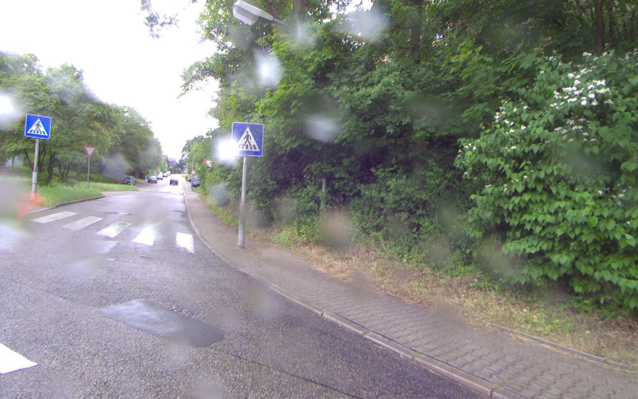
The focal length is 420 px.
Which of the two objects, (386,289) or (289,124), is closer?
(386,289)

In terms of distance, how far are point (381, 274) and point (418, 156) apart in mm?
2941

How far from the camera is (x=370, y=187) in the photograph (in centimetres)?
974

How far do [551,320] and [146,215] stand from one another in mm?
15553

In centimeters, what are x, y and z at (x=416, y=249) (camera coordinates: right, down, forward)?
(192, 97, 849)

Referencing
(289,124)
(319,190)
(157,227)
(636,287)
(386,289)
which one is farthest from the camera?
(157,227)

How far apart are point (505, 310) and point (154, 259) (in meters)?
6.32

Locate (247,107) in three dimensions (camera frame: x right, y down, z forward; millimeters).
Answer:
(-2574, -3174, 14869)

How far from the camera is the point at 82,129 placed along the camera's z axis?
19.0 metres

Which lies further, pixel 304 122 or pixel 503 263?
pixel 304 122

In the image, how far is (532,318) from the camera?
5999 mm

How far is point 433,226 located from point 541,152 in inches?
112

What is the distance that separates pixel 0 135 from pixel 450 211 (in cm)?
1931

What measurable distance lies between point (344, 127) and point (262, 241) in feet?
15.5

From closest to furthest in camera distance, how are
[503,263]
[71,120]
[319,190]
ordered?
[503,263] → [319,190] → [71,120]

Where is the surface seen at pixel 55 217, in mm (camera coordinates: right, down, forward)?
(-8245, 542, 12505)

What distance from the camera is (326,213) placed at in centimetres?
1094

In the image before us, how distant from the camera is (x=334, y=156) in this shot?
1126 centimetres

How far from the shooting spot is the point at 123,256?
807cm

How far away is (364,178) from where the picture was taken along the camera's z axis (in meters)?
10.6

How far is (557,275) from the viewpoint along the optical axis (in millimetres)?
6043

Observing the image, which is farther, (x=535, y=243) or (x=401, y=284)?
(x=401, y=284)

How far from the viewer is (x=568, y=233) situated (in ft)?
18.6
